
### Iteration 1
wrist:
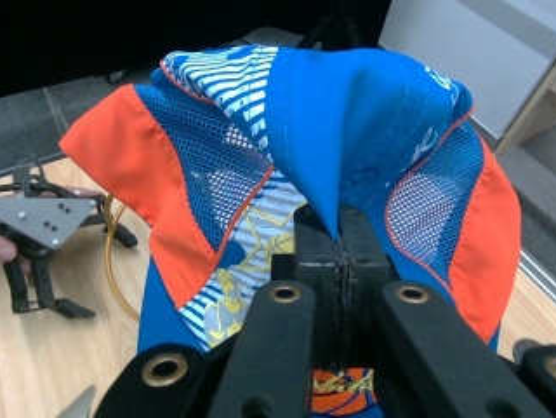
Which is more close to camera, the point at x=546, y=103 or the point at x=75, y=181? The point at x=75, y=181.
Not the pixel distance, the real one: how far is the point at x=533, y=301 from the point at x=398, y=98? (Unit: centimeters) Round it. 48 centimetres.

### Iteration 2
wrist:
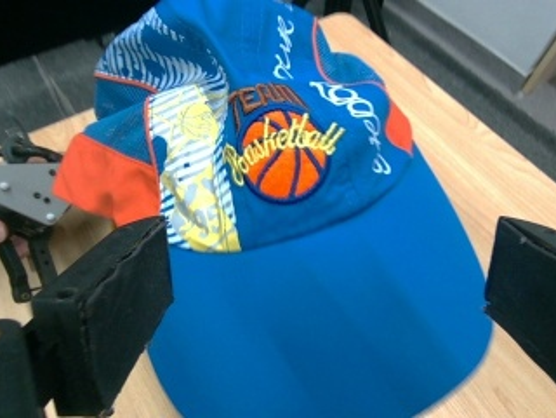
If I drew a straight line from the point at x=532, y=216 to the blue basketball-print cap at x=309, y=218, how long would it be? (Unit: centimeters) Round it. 39 centimetres.
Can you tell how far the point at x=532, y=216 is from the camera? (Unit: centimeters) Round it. 41 centimetres.
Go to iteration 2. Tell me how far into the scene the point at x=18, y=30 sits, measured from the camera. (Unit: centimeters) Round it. 123 centimetres.
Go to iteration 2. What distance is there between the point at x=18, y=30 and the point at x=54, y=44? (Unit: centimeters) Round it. 11 centimetres.
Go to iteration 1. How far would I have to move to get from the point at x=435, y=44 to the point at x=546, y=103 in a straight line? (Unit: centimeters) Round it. 48 centimetres.
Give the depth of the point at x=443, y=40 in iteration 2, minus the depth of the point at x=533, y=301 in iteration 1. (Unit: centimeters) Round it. 105 centimetres.
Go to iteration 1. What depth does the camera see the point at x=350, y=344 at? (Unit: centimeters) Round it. 8 centimetres.
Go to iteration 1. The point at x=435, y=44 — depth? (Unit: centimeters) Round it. 151 centimetres.
